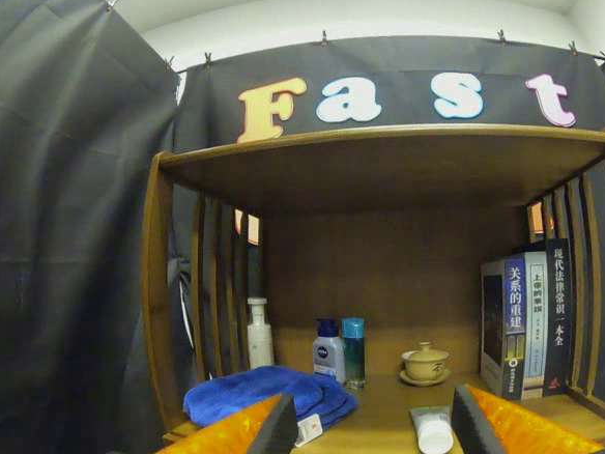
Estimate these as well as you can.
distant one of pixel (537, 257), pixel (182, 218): Pixel (182, 218).
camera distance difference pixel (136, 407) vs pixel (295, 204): 0.20 m.
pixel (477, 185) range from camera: 0.51 m.
